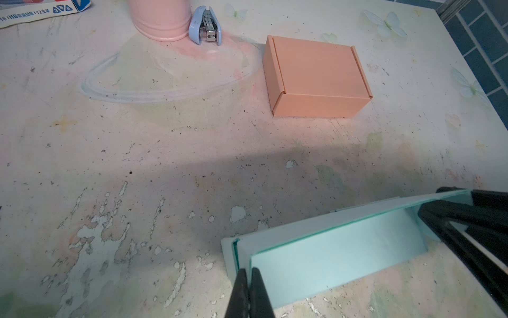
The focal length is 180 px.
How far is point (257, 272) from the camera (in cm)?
9.2
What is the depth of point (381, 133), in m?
0.316
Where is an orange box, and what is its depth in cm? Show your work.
Position in the image: (314, 75)
Edges: (316, 116), (318, 42)
Size in the image = √((318 − 316)² + (116 − 42)²) = 74 px
Real size ≈ 11.2 cm
Depth = focal length × real size / size in the image = 180 × 11.2 / 74 = 27.2 cm
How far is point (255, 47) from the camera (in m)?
0.317
